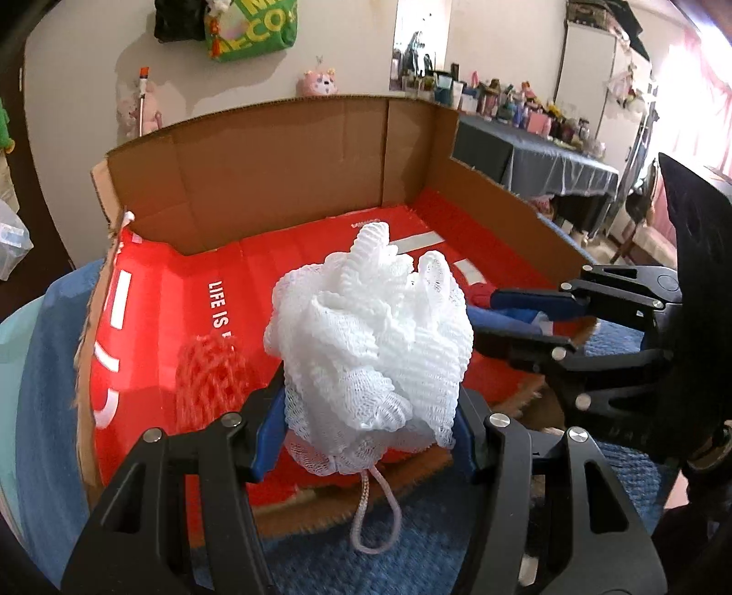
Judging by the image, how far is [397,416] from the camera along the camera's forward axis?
0.077m

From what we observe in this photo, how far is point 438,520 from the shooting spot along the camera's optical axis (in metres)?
0.118

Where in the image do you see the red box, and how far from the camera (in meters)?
[192, 302], 0.215 meters

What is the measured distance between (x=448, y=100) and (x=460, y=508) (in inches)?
54.83

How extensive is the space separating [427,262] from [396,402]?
0.052 m

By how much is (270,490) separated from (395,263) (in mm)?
121

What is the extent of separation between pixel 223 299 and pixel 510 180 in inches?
35.50

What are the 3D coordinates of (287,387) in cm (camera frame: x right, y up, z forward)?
(-2.7, -3.3, 9.3)

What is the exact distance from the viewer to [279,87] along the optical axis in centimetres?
88.6

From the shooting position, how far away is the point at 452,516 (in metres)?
0.119

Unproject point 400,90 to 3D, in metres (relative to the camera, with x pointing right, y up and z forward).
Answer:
(0.173, 0.948, 1.074)

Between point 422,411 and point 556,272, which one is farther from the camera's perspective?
point 556,272

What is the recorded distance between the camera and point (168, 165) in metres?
0.189

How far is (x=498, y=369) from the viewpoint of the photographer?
0.186 m

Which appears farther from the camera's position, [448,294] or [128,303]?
[128,303]

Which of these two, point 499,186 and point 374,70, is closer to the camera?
point 499,186

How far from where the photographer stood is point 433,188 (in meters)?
0.335

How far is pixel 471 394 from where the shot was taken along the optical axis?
0.088m
